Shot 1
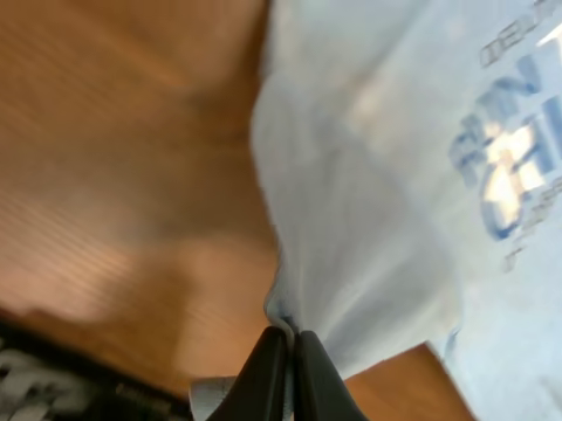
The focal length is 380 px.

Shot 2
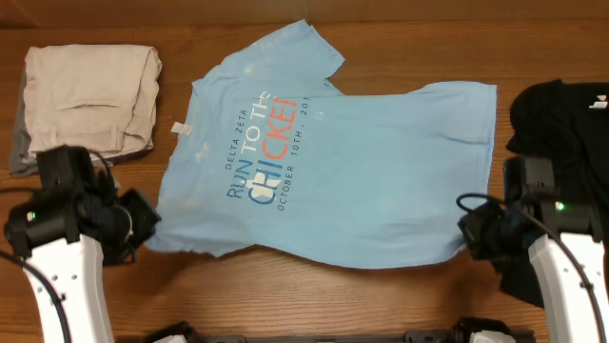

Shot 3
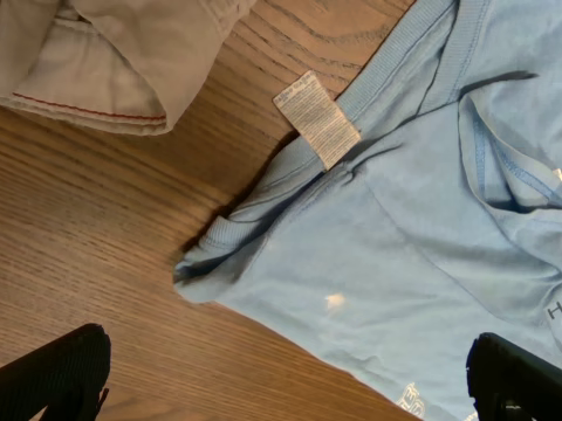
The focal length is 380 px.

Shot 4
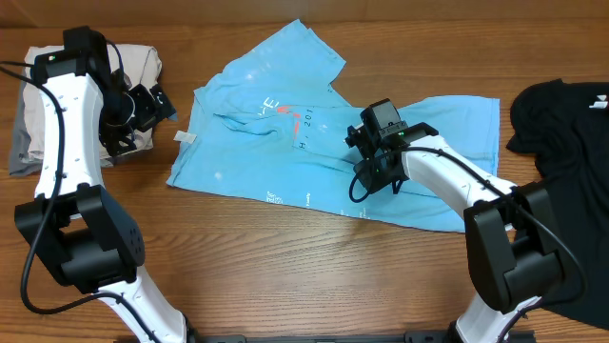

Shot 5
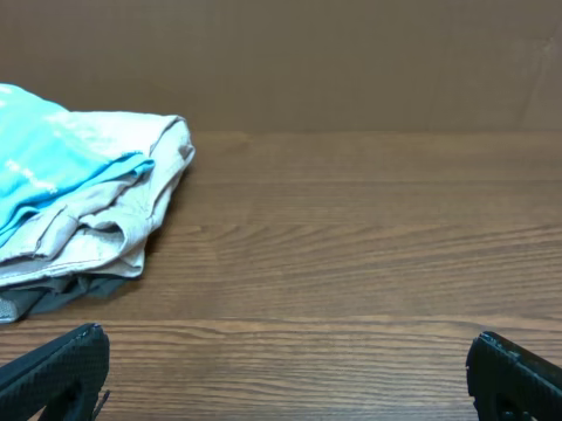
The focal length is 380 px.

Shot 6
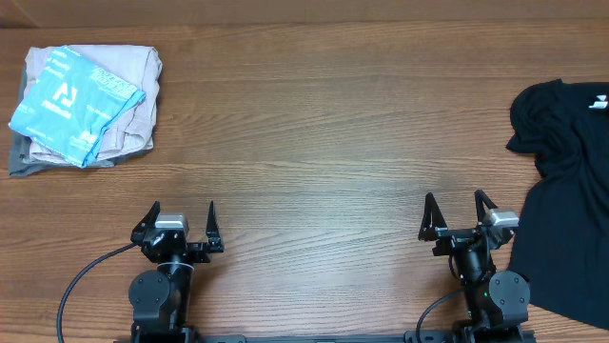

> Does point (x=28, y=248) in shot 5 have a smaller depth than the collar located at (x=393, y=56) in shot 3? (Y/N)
N
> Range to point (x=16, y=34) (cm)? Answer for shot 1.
21.6 cm
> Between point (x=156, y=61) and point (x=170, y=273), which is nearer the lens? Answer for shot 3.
point (x=156, y=61)
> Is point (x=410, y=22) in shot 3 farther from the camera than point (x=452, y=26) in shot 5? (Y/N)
N
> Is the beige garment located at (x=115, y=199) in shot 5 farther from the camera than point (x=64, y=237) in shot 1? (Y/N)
Y
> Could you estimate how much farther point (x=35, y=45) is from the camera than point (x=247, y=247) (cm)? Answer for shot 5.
17.7 cm
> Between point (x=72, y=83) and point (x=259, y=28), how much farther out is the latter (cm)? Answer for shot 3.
4.7 cm
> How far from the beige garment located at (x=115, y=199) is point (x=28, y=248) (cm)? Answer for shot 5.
9.1 cm
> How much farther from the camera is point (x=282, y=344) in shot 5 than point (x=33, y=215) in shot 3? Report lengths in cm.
7.4 cm
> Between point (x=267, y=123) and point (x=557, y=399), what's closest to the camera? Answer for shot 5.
point (x=557, y=399)
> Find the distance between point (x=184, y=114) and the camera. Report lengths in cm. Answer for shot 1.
24.6 cm
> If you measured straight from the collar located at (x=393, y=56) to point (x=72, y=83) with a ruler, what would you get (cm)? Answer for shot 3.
15.4 cm
